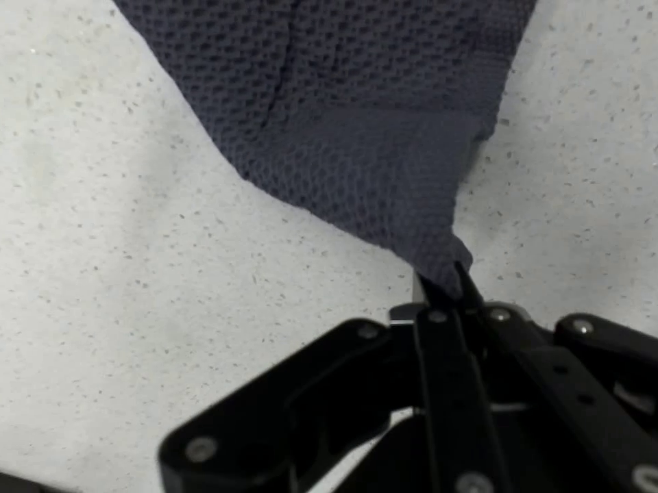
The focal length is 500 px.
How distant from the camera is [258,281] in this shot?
0.271 meters

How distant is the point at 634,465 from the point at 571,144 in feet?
0.577

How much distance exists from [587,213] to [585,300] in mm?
55

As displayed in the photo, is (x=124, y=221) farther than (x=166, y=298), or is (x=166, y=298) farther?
(x=166, y=298)

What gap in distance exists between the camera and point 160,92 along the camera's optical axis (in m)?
0.217

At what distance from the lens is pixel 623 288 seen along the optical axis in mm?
257

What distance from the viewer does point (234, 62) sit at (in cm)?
19.3

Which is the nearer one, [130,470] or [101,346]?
[101,346]

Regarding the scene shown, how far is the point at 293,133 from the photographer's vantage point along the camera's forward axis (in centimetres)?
20.2

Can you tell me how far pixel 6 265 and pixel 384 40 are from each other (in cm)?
23.0

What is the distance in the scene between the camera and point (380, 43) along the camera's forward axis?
0.196 metres

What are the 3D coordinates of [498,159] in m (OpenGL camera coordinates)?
(0.077, 0.040, -0.223)

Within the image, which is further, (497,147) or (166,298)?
(166,298)

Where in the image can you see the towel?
(345,136)

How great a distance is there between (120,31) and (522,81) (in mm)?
164

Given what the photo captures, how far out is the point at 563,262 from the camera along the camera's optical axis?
0.251 metres

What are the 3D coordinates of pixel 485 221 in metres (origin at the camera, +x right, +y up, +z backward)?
(0.076, 0.012, -0.241)

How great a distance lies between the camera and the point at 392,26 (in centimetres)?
19.3
